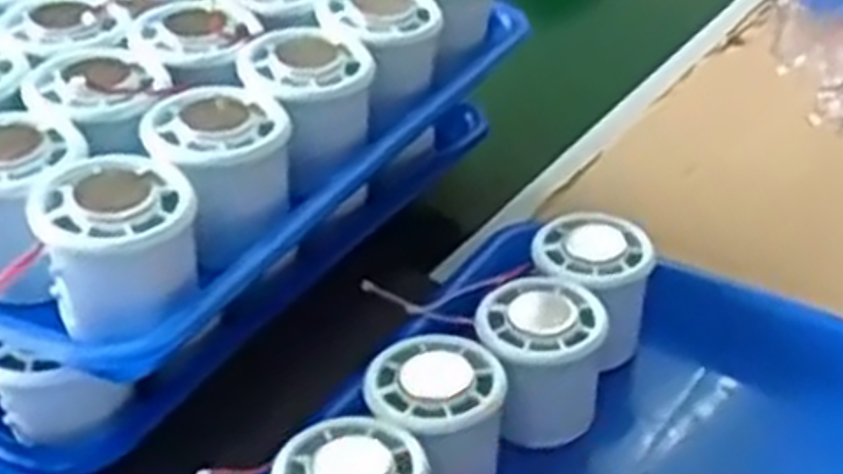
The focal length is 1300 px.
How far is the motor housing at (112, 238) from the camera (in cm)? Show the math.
Endpoints: (112, 155), (112, 340)
Actual size ≈ 6.9 cm
Apparent size = 340 − 155 = 185 px
Depth = focal length × actual size ÷ apparent size = 1300 × 6.9 ÷ 185 = 48.5 cm
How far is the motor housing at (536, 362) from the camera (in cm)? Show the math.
Endpoints: (540, 275), (540, 449)
Actual size ≈ 7.7 cm
Apparent size = 449 − 275 = 174 px
Depth = focal length × actual size ÷ apparent size = 1300 × 7.7 ÷ 174 = 57.5 cm
